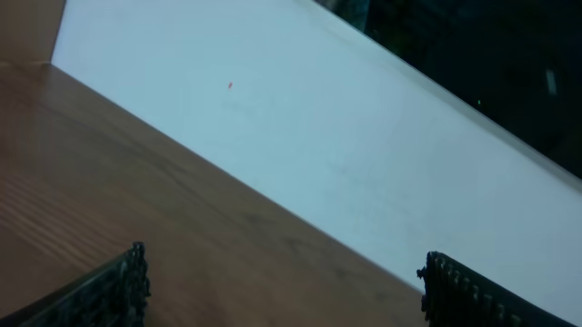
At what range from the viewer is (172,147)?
601 millimetres

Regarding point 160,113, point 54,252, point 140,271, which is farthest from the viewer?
point 160,113

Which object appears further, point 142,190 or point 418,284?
point 418,284

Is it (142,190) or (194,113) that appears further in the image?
(194,113)

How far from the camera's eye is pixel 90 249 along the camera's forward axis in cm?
33.6

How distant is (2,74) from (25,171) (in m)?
0.256

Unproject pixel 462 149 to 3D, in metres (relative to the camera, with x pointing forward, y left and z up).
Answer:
(0.569, -0.328, 0.028)

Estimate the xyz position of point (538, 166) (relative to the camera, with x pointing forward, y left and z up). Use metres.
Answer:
(0.563, -0.473, -0.006)

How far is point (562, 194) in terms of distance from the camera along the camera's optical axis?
0.575m

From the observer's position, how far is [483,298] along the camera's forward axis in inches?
2.77

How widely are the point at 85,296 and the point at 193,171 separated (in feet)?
1.729

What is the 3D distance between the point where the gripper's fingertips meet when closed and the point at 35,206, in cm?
38.8

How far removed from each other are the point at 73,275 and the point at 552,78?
944 millimetres

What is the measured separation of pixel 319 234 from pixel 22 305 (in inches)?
19.01

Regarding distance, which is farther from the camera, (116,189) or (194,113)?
(194,113)

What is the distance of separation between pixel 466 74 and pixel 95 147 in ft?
2.504

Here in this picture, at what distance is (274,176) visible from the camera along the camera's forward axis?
62.9 cm

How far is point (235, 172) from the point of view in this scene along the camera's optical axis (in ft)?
2.083

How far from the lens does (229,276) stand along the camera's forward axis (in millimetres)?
415

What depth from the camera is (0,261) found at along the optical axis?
280 mm

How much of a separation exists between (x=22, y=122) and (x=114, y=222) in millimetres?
226

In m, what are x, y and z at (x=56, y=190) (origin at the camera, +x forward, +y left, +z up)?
(0.375, 0.303, -0.034)

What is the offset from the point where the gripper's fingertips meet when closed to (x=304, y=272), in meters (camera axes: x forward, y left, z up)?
(0.416, -0.020, -0.156)

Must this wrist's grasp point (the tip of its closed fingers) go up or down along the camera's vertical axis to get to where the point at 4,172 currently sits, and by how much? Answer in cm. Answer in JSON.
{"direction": "up", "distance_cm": 2.3}

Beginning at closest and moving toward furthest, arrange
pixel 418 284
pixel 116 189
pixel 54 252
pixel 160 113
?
pixel 54 252
pixel 116 189
pixel 160 113
pixel 418 284

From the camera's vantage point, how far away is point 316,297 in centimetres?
47.6

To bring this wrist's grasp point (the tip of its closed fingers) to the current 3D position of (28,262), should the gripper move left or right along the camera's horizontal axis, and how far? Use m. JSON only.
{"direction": "left", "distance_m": 0.262}
